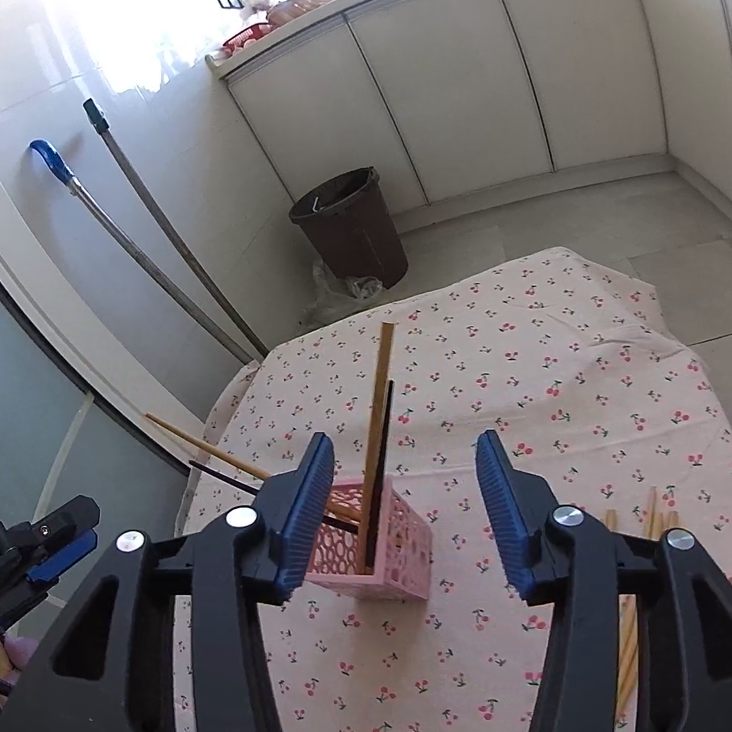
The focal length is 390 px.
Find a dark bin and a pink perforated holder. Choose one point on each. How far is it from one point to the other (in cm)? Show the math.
Dark bin: at (344, 219), depth ≈ 89.4 cm
Pink perforated holder: at (400, 575), depth ≈ 23.5 cm
Offset in the image plane ≈ 48.6 cm
Depth offset = 89.4 - 23.5 = 65.9 cm
Straight-line distance = √(offset in the image plane² + depth offset²) = √(48.6² + 65.9²) = 81.9 cm
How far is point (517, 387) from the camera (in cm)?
36.7
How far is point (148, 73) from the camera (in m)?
0.58
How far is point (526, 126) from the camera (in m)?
0.94
